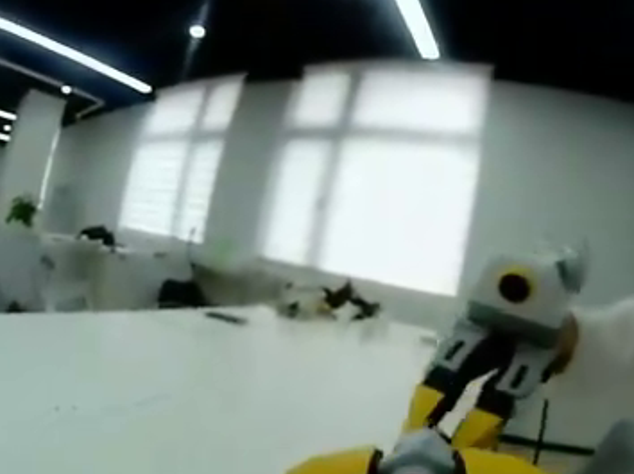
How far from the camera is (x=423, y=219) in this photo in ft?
7.929

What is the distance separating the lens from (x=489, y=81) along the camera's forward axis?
2.329 metres

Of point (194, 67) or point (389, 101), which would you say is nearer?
point (389, 101)

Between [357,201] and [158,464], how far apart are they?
7.670 feet

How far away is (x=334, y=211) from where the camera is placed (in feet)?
8.852

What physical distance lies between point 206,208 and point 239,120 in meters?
0.798

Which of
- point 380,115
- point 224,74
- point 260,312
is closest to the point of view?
point 260,312

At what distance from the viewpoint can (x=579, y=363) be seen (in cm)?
26.3

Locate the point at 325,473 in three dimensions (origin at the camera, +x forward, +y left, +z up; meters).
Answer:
(0.084, 0.001, -0.060)

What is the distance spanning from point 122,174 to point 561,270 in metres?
4.425

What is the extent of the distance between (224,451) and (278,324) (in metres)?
1.049

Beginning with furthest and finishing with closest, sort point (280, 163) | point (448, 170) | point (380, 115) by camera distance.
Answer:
point (280, 163)
point (380, 115)
point (448, 170)

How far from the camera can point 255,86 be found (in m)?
3.201

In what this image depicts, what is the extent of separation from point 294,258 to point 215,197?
96.0 cm

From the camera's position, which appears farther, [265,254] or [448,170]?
[265,254]

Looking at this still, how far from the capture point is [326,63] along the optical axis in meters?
2.924

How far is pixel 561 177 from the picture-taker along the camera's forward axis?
203.7 centimetres

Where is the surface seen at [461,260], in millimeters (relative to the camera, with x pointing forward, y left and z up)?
(2279, -909, -141)

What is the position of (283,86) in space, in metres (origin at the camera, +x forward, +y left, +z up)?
(3.063, 0.333, 1.271)

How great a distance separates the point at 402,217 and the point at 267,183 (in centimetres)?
111.6

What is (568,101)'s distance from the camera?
2059 mm

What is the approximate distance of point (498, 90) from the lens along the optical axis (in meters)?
2.288
